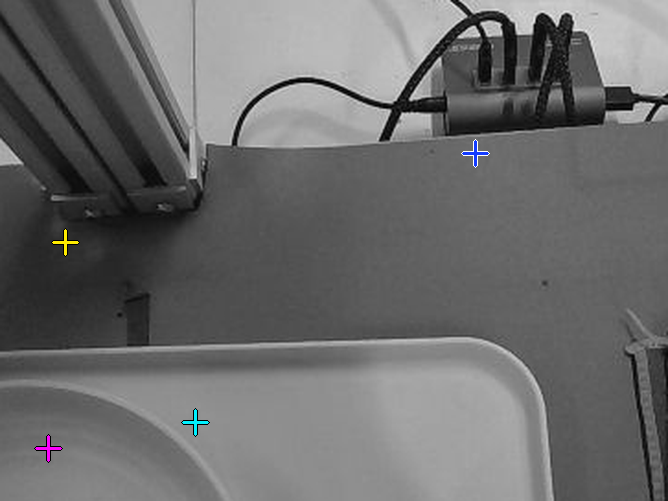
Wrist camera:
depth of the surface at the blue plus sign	40.9 centimeters
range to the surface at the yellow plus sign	40.6 centimeters
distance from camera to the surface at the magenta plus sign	36.1 centimeters
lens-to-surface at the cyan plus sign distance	36.8 centimeters
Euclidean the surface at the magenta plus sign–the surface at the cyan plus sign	6.1 centimeters
